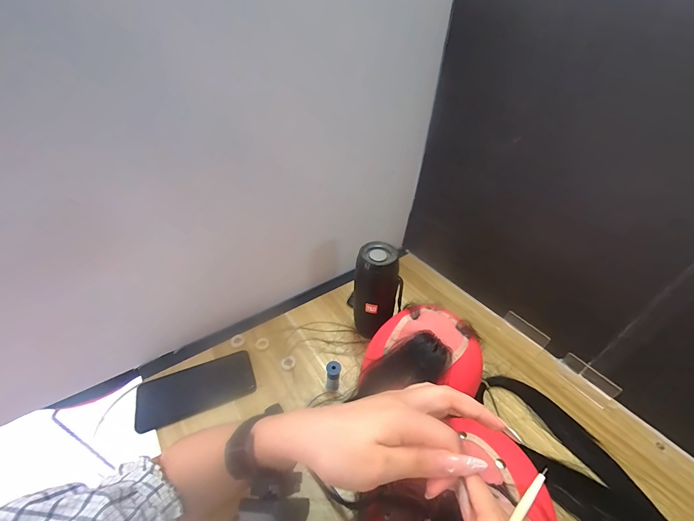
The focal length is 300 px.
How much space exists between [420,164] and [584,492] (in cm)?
57.8

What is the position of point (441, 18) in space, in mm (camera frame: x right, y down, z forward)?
(152, -387, 477)

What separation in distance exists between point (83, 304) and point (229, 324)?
228mm

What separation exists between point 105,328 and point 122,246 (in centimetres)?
17.7

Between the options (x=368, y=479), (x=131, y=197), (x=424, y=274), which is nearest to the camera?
(x=368, y=479)

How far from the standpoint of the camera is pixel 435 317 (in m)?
0.439

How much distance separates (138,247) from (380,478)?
12.37 inches

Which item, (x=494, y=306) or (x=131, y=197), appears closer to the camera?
(x=131, y=197)

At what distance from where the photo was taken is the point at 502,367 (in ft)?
1.692

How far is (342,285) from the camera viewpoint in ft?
2.141

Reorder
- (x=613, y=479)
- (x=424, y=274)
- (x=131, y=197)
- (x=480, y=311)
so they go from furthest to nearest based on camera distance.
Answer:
(x=424, y=274) > (x=480, y=311) > (x=613, y=479) > (x=131, y=197)

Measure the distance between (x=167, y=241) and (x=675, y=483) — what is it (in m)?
0.721

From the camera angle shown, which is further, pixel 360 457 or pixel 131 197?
pixel 131 197

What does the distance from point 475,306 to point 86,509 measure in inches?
24.43

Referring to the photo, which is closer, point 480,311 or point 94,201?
point 94,201

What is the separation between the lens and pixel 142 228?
28.8 cm

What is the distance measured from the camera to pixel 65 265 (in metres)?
0.287

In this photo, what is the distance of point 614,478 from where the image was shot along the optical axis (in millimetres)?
394

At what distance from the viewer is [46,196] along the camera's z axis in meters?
0.185

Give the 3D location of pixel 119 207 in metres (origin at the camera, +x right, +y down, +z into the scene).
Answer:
(-0.180, -0.042, 0.237)

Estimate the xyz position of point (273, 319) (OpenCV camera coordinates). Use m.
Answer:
(-0.140, 0.112, 0.570)

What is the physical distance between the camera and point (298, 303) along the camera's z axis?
24.12 inches

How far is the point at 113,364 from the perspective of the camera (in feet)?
1.489
